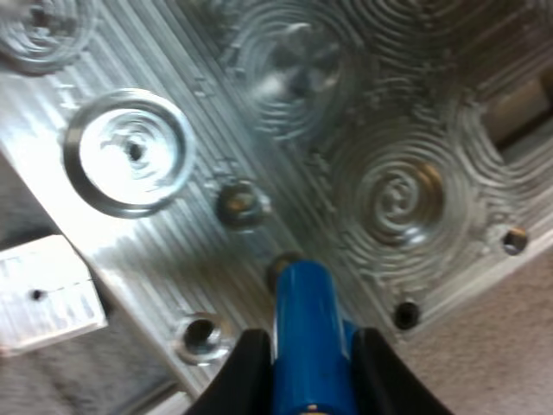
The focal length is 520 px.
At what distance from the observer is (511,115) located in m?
0.186

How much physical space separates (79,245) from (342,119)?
3.68 inches

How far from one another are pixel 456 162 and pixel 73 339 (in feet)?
0.571

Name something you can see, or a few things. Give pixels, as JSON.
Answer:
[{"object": "blue cylinder", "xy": [302, 320]}]

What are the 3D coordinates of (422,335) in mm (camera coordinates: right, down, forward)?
(51, 43, 193)

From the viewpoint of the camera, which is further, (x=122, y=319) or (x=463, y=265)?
(x=122, y=319)

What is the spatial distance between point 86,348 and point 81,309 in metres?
0.041

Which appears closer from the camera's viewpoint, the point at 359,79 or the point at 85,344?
the point at 359,79

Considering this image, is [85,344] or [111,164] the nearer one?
[111,164]

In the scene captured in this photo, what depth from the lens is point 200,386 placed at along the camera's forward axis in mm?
182

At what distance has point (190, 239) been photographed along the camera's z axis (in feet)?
0.567

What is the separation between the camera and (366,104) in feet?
0.570

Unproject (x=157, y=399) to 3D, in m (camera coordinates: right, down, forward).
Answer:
(-0.053, 0.077, 0.222)

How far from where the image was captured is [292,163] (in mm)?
173

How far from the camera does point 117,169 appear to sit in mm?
168

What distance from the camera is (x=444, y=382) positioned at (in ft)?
0.863

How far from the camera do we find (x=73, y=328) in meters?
0.199

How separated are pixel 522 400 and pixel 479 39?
19.0cm
